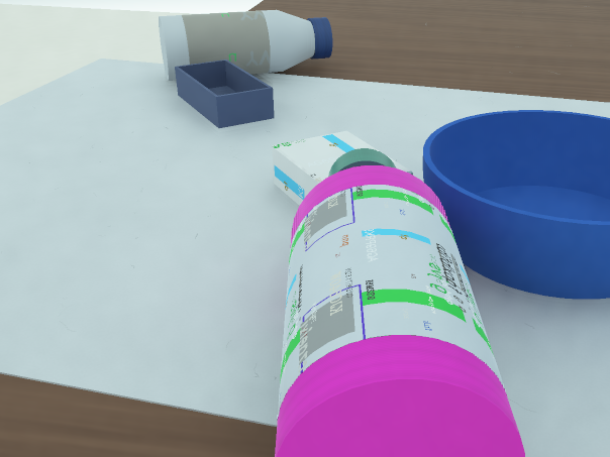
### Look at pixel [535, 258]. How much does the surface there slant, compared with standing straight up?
~15°.

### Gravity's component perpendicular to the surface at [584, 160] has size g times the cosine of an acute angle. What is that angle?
~72°.

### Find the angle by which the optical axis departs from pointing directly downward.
~62°.

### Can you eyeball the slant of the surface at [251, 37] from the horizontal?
~67°.

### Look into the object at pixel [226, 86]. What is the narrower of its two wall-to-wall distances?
~1.3 inches.

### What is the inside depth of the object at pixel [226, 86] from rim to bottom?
~0.7 inches.

